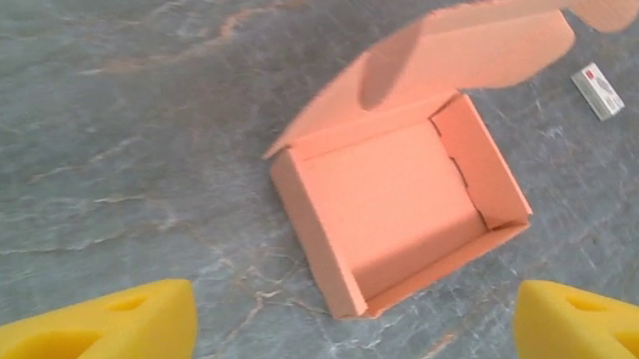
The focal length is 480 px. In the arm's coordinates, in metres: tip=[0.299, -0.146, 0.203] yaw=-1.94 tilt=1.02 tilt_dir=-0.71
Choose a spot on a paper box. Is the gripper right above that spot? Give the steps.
Paper box: at (396, 184)
Going straight down, the gripper lands at: (182, 348)
Error right in the image: about 0.132 m
Error up in the image: about 0.111 m
Image right, in the arm's axes = (cos(yaw), sin(yaw)) = (cos(-1.94), sin(-1.94)) = (-0.361, -0.933)
Image up, in the arm's axes = (-sin(yaw), cos(yaw)) = (0.933, -0.361)
Move = error right * image right + error up * image up = 0.132 * (-0.361, -0.933) + 0.111 * (0.933, -0.361) = (0.056, -0.163) m
New position = tip + move = (0.299, -0.146) + (0.056, -0.163) = (0.355, -0.309) m
Distance to move = sqrt(0.056^2 + (-0.163)^2) = 0.172 m
Lined up (within 0.02 m)? 0.172 >= 0.02, so no
